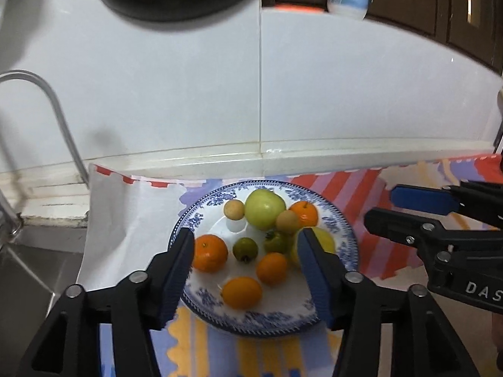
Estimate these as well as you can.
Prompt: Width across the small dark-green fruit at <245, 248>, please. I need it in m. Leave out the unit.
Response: 0.028

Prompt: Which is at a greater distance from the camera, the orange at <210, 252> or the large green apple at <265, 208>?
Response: large green apple

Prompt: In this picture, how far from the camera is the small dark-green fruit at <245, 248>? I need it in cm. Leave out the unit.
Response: 23.9

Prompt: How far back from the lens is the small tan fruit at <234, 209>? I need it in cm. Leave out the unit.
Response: 28.5

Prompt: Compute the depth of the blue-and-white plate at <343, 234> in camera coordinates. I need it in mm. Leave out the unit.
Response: 257

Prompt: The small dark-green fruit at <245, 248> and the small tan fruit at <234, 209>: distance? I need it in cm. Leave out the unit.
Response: 6.0

